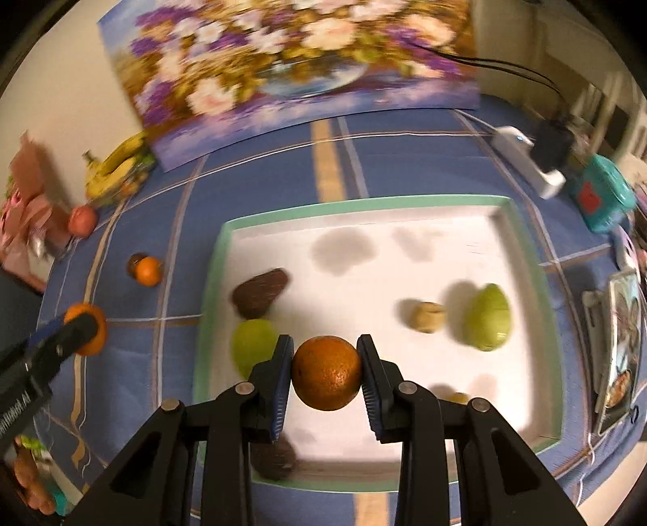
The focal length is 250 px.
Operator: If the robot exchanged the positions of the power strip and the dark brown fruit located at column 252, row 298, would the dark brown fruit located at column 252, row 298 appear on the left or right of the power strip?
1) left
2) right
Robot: 2
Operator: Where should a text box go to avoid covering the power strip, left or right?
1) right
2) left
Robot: 2
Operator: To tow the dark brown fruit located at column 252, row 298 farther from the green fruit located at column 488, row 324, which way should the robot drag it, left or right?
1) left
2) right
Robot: 1
